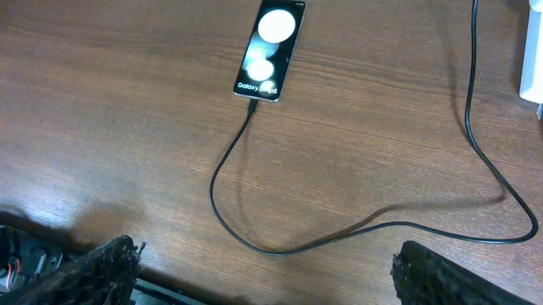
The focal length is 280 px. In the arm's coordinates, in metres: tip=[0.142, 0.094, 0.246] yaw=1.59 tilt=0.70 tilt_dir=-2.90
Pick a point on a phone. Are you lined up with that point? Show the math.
Phone: at (259, 84)
Going straight down, the gripper lands at: (307, 231)
Offset right in the picture: about -0.064 m
Offset up in the picture: about 0.203 m
Picture right, in the arm's axes = (cos(yaw), sin(yaw)) = (cos(1.59), sin(1.59)) = (-0.019, 1.000)
Picture up, in the arm's axes = (-sin(yaw), cos(yaw)) = (-1.000, -0.019)
Move = offset right * picture right + offset up * picture up = -0.064 * (-0.019, 1.000) + 0.203 * (-1.000, -0.019) = (-0.202, -0.068) m
New position = tip + move = (0.142, 0.094) + (-0.202, -0.068) = (-0.060, 0.026) m
Distance to move = sqrt((-0.202)^2 + (-0.068)^2) = 0.213 m
Lined up (within 0.02 m)? 0.213 >= 0.02, so no
